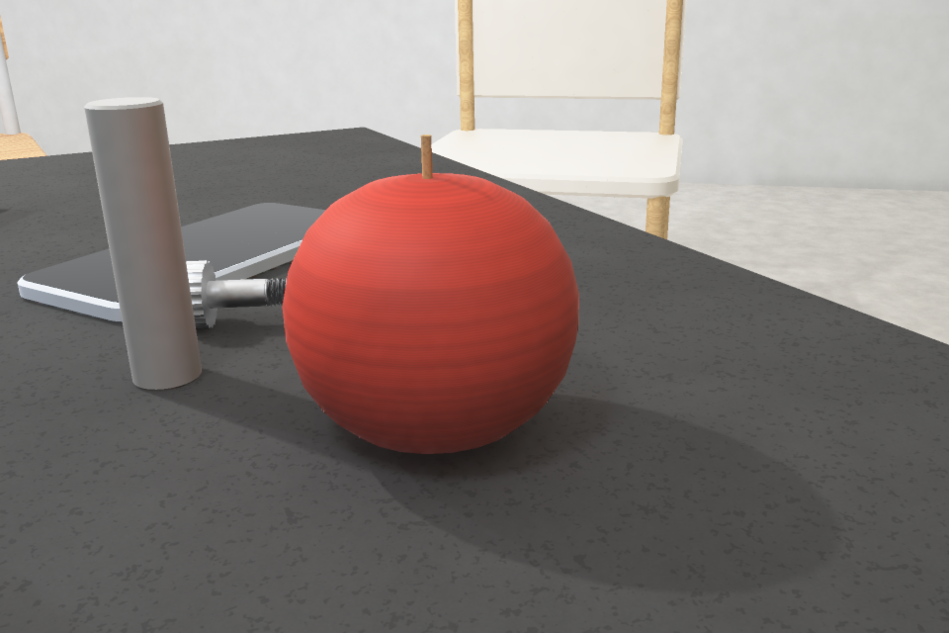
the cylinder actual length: 3 in.
